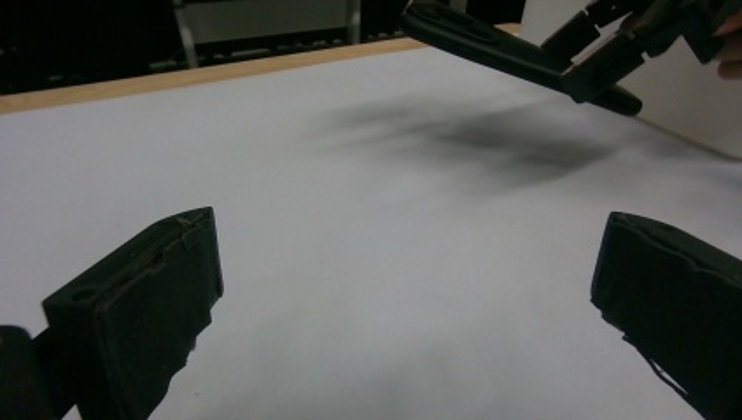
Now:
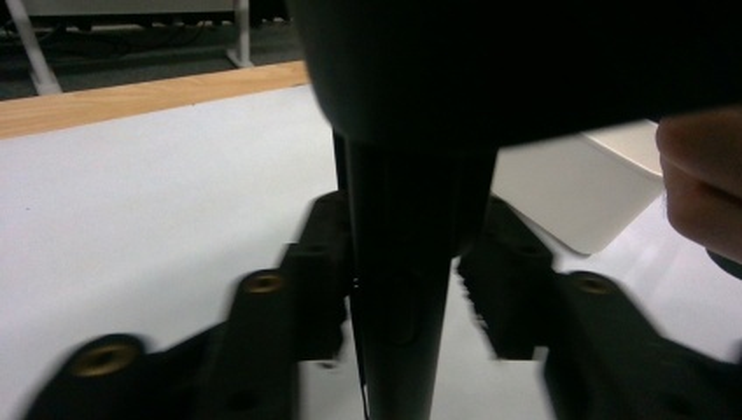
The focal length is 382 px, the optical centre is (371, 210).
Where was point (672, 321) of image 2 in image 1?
out of view
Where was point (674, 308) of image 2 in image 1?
out of view
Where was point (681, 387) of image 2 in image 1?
out of view
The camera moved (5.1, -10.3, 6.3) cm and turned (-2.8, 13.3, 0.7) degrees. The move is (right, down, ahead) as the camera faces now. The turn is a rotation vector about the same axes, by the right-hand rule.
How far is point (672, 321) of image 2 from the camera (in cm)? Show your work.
In image 1: out of view, so can't triangulate
Depth ≈ 29.1 cm
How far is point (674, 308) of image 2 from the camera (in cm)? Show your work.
In image 1: out of view, so can't triangulate
Depth ≈ 30.1 cm
